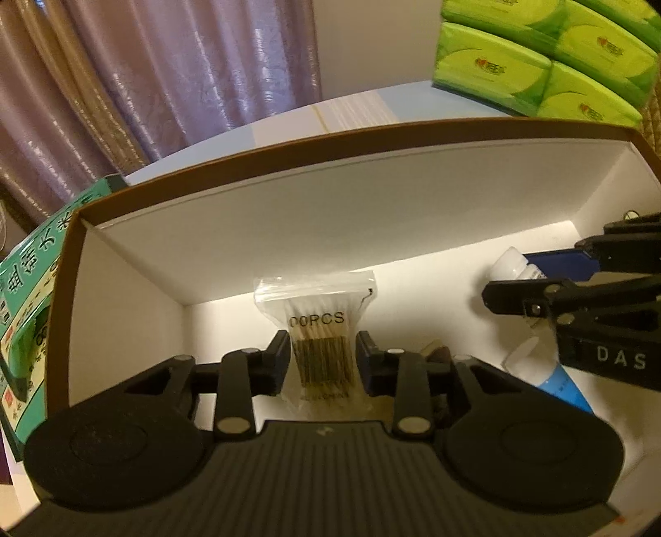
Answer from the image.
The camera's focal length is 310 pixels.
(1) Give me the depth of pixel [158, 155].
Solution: Seen from the camera, pixel [158, 155] lies at a depth of 1030 mm.
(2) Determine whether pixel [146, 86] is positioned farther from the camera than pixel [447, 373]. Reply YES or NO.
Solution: YES
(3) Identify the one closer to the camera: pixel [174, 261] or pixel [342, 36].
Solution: Of pixel [174, 261] and pixel [342, 36], the shallower in depth is pixel [174, 261].
